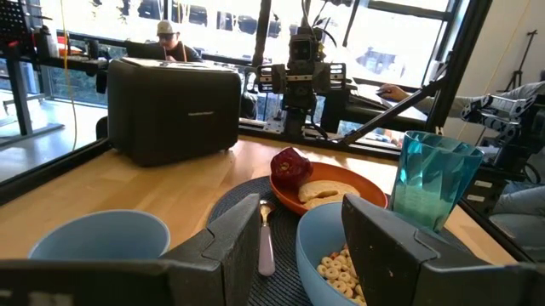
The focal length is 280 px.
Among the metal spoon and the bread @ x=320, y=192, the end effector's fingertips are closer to the metal spoon.
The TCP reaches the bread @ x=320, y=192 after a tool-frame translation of 6.3 cm to the right, 15.5 cm down and 30.8 cm forward.
